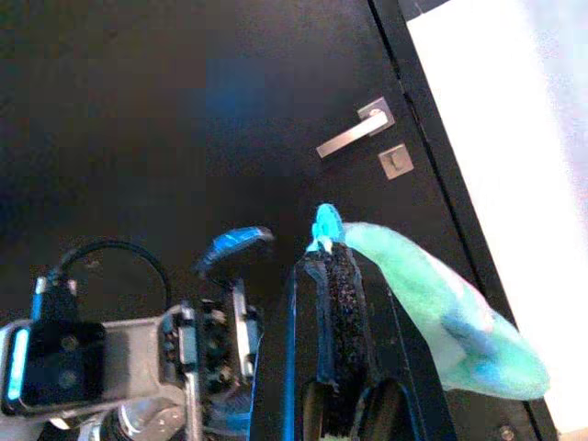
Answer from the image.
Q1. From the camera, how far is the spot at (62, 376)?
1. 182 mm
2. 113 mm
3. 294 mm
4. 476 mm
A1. 1

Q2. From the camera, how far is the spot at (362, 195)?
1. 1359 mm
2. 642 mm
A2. 2

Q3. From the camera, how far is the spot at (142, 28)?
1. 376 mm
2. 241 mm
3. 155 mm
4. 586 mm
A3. 4

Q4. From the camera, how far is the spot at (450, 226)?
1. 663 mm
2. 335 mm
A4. 1

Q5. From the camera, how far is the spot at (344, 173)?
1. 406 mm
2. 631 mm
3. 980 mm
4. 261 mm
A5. 2

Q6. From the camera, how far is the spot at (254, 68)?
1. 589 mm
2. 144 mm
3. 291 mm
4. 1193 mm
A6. 1

